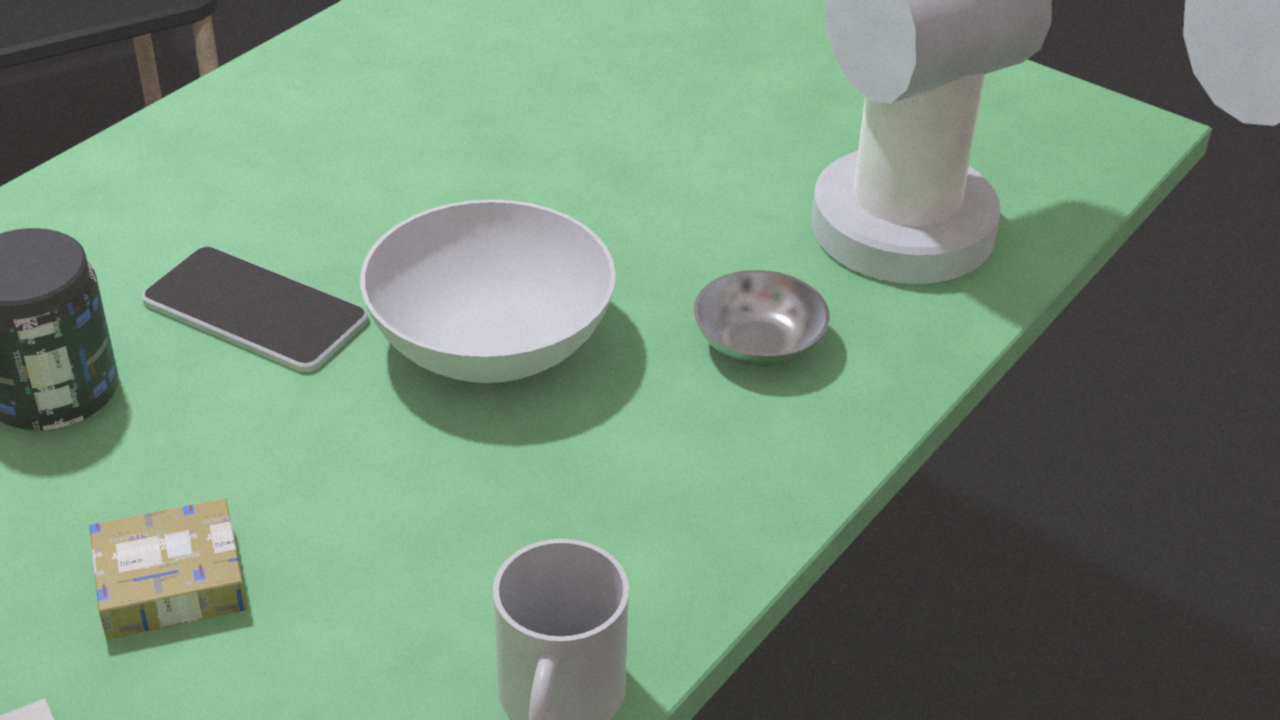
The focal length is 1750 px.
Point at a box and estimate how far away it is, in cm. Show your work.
Position in the image: (166, 568)
Edges: (95, 582), (236, 555)
Span in the image = sqrt((236 - 95)**2 + (582 - 555)**2) = 144 px
Physical span ~ 8.2 cm
Distance = focal length * physical span / span in the image = 1750 * 8.2 / 144 = 99.7 cm
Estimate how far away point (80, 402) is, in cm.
115.8
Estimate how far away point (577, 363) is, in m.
1.233
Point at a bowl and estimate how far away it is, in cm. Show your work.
Position in the image: (488, 288)
Edges: (362, 291), (612, 291)
Span in the image = 612 - 362 = 250 px
Physical span ~ 17.4 cm
Distance = focal length * physical span / span in the image = 1750 * 17.4 / 250 = 121.8 cm
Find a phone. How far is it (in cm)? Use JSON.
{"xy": [256, 308], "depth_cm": 125.7}
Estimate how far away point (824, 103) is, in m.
1.499
